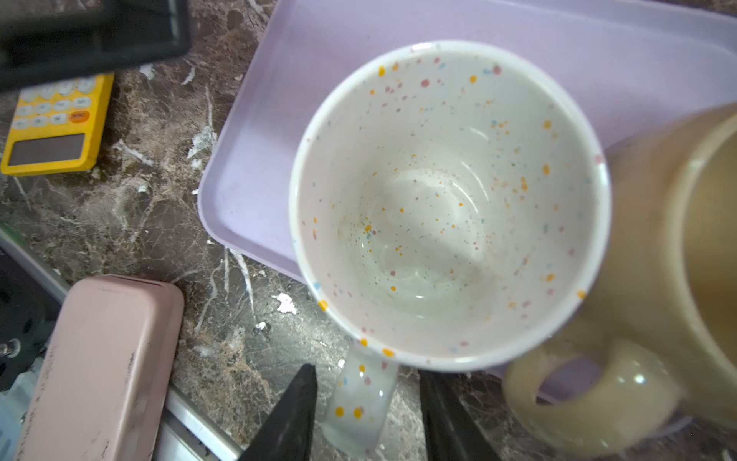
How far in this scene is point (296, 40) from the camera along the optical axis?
0.652 feet

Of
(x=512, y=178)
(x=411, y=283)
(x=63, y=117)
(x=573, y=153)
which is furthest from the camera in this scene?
(x=63, y=117)

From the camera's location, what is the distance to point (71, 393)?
0.515ft

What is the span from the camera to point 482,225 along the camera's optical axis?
0.14 metres

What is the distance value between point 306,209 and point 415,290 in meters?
0.09

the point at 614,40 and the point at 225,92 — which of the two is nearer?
the point at 614,40

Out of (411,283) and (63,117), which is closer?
(411,283)

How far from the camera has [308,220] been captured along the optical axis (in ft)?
0.28

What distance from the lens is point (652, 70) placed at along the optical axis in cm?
15.6

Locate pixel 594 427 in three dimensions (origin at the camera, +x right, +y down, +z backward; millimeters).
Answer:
(68, 55, -76)

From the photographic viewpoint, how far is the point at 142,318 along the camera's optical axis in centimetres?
16.0

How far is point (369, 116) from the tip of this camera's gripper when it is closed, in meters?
0.09

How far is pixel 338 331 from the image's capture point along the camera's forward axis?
169 mm

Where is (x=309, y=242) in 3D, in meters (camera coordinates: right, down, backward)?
(-0.018, 0.004, -0.083)

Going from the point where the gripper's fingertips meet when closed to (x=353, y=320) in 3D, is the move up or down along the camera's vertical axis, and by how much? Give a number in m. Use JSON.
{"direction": "up", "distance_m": 0.026}

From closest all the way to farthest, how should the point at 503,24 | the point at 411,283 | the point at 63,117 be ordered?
the point at 411,283
the point at 503,24
the point at 63,117

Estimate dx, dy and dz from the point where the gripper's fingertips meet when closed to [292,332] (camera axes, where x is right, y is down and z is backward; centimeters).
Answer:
(-4.8, 1.4, -8.0)

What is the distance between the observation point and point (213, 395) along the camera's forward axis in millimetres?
177

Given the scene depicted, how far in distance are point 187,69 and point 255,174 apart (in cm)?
11.4

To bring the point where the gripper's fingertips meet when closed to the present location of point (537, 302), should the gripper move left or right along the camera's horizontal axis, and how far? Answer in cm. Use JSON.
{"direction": "right", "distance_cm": 5.0}

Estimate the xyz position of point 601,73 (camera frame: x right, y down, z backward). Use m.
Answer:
(0.147, -0.091, -0.160)

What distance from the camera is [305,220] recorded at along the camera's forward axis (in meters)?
0.08

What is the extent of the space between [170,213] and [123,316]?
0.07 metres

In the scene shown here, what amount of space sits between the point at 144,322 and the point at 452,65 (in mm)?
209

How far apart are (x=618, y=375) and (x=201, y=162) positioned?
0.26 m

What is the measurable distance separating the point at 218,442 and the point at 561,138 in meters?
0.24

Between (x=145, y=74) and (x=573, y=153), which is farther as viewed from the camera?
(x=145, y=74)
